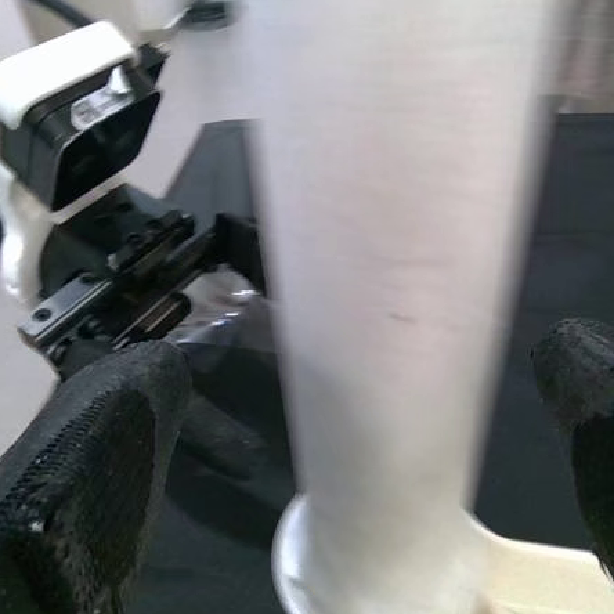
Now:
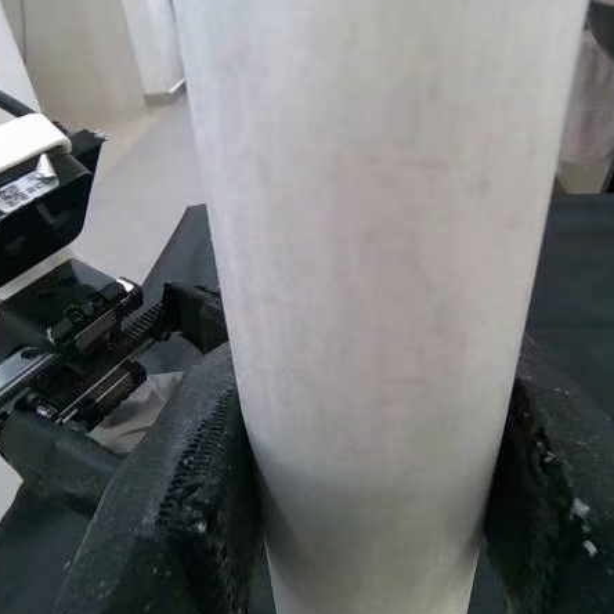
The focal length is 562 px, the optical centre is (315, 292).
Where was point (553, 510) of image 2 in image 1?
on the gripper
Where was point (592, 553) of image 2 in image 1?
on the gripper
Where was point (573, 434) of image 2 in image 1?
on the gripper
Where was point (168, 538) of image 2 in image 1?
on the gripper
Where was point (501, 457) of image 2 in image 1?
on the gripper
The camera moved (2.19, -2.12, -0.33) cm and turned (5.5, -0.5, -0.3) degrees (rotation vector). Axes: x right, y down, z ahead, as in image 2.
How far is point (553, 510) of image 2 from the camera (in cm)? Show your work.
Same point in image 1: it moves with the camera, so can't triangulate
Depth by eye ≈ 6.0 cm
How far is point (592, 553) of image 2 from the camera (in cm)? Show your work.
Same point in image 1: it moves with the camera, so can't triangulate
Depth by eye ≈ 5.5 cm
